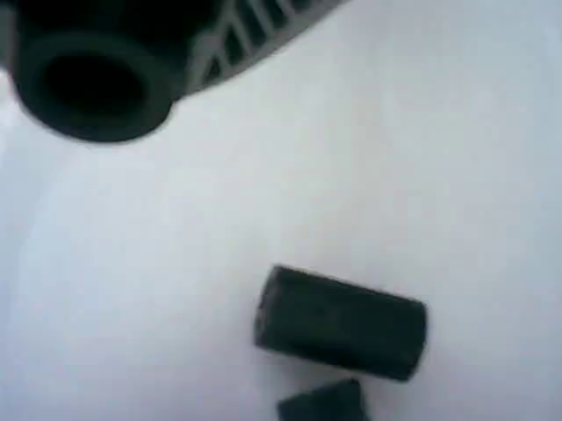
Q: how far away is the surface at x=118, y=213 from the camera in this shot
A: 227 mm
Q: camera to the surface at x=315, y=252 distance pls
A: 227 mm
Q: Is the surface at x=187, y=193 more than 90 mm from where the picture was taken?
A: yes
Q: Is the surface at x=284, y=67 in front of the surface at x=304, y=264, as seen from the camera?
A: yes
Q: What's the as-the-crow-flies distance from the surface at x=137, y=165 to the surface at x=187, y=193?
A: 31 mm
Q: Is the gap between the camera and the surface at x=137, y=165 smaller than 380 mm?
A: yes
